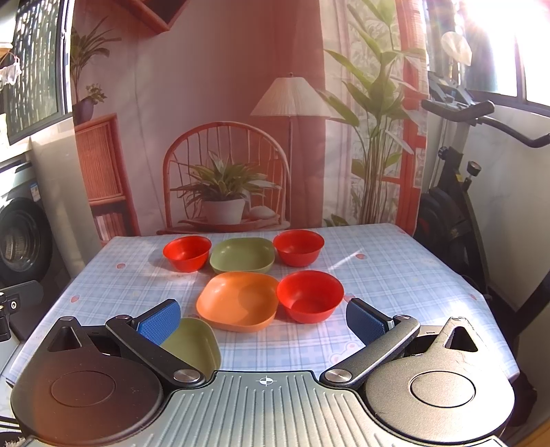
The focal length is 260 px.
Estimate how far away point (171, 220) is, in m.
0.862
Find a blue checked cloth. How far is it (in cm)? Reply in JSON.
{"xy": [382, 267], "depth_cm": 55.7}
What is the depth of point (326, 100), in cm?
67.9
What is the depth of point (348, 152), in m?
0.765
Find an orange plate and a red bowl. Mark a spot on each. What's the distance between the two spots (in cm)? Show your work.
Orange plate: pixel (237, 301), depth ≈ 49.0 cm
Red bowl: pixel (310, 295), depth ≈ 48.1 cm
Difference in the image plane ≈ 14.0 cm
Depth difference = 49.0 - 48.1 = 0.9 cm
Straight-line distance = √(difference in the image plane² + depth difference²) = √(14.0² + 0.9²) = 14.0 cm
